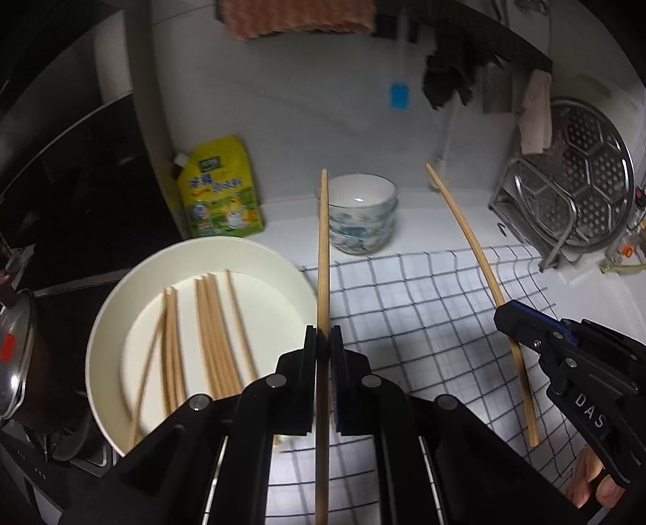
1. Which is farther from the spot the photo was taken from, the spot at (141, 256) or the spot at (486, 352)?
The spot at (141, 256)
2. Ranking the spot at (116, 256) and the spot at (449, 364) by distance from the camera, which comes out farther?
The spot at (116, 256)
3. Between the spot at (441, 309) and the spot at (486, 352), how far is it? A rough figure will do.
Roughly 9 centimeters
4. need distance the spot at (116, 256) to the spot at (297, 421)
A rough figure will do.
Roughly 45 centimeters
